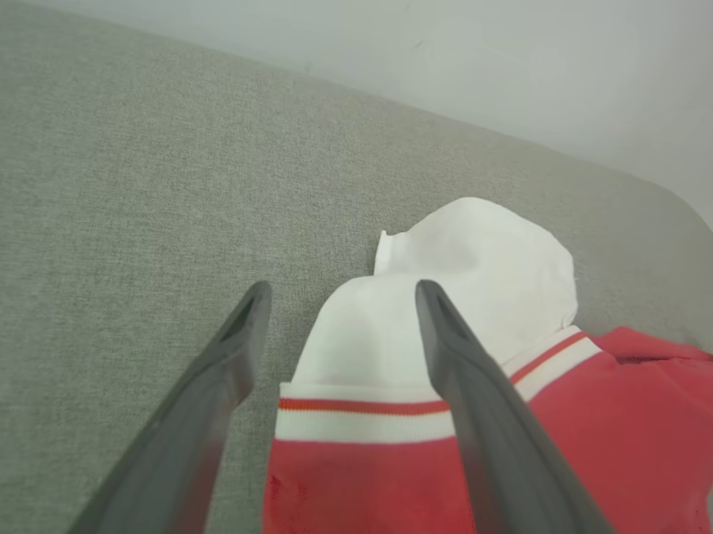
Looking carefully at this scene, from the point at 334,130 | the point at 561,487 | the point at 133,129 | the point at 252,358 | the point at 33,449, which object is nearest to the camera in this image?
the point at 561,487

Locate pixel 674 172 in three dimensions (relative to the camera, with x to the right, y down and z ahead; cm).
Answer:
(63.5, -18.9, 72.7)

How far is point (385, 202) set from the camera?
0.235 metres

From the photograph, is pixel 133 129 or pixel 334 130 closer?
pixel 133 129

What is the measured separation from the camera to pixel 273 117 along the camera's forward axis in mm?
246

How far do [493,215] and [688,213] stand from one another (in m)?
0.525

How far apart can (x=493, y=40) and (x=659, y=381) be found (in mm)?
458

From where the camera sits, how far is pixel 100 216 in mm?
156

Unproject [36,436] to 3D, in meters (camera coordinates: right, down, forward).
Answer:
(-0.106, 0.056, 0.107)

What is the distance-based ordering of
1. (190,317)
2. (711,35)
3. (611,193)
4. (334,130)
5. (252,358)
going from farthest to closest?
(711,35)
(611,193)
(334,130)
(190,317)
(252,358)

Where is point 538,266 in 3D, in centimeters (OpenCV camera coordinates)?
(8.8, 0.0, 17.7)

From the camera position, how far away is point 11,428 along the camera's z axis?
10.6cm

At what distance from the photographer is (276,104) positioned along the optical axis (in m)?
0.259

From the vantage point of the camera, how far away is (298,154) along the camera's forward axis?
0.753 feet

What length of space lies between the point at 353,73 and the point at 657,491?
1.614 ft

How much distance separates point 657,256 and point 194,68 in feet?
1.457

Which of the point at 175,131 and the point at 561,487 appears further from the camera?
the point at 175,131

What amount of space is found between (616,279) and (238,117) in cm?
31.4

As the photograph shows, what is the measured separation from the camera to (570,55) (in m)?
0.503

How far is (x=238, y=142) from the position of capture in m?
0.216

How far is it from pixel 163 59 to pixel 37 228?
0.164 metres

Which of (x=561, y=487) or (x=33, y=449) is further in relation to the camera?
(x=33, y=449)

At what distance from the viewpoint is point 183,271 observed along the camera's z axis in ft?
0.511
